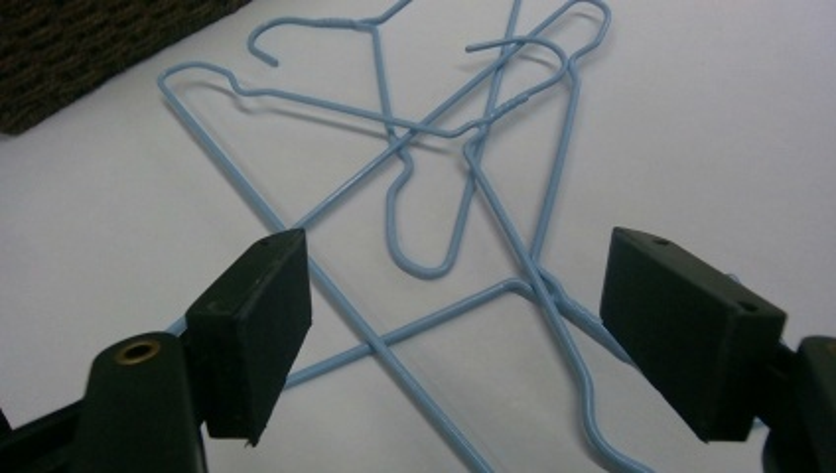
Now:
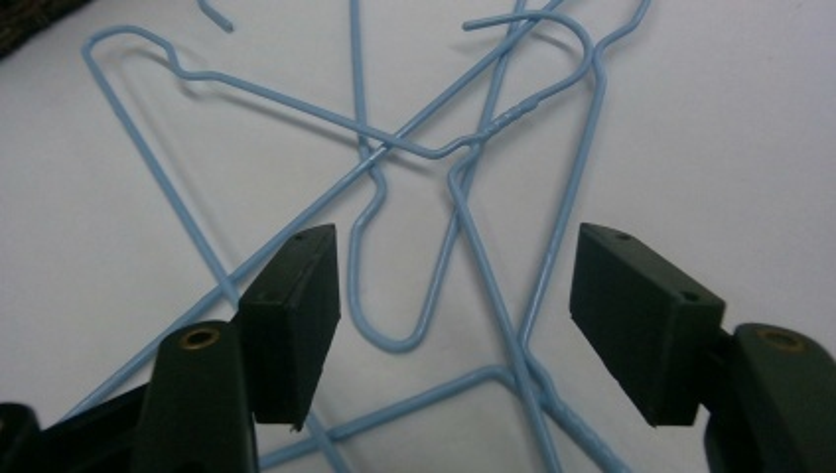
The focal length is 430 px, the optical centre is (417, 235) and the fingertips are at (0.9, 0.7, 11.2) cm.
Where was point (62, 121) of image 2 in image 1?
[137, 133]
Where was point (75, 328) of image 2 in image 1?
[153, 280]
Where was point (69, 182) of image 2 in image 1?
[145, 176]
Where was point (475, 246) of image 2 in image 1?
[491, 197]
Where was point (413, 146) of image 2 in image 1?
[433, 129]
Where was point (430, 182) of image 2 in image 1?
[448, 158]
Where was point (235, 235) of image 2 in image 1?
[288, 204]
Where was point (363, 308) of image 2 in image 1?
[402, 250]
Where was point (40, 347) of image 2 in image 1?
[123, 297]
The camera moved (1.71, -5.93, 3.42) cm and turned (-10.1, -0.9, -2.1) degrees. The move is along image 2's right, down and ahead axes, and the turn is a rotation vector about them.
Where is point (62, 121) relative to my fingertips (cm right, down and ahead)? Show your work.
Match in image 1: (137, 133)
Lens distortion: small
Corrected for the turn = (137, 133) rotated by (10.1, 0.9, 2.1) degrees = (135, 39)
Disparity in y = 39 - 121 = -82 px
Pixels from centre = 39 - 235 = -196 px
Depth = (focal length × move down - pixels from centre × move ahead) / disparity = (430 × (-5.93) - (-196) × 3.42) / (-82) = (-2549.9 - (-670.32)) / (-82) = -1879.58 / (-82) = 22.9 cm
Right of the camera ≈ -19.1 cm
Down from the camera ≈ -6.2 cm
From the fingertips = (right, down, depth) - fingertips = (-19.1, -6.2, 22.9) - (0.9, 0.7, 11.2) = (-20.0, -6.9, 11.7) cm
Is that point where the fingertips would close? no
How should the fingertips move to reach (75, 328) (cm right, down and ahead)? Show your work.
Match in image 1: (153, 280)
Lens distortion: small
Corrected for the turn = (153, 280) rotated by (10.1, 0.9, 2.1) degrees = (162, 194)
Disparity in y = 194 - 328 = -134 px
Pixels from centre = 194 - 235 = -41 px
Depth = (focal length × move down - pixels from centre × move ahead) / disparity = (430 × (-5.93) - (-41) × 3.42) / (-134) = (-2549.9 - (-140.22)) / (-134) = -2409.68 / (-134) = 18.0 cm
Right of the camera = (x - centre x) × depth / focal length = (75 - 417) × 18.0 / 430 = -14.3 cm
Down from the camera = (y - centre y) × depth / focal length = (328 - 235) × 18.0 / 430 = 3.9 cm
From the fingertips = (right, down, depth) - fingertips = (-14.3, 3.9, 18.0) - (0.9, 0.7, 11.2) = (-15.2, 3.2, 6.8) cm
Is that point where the fingertips would close? no
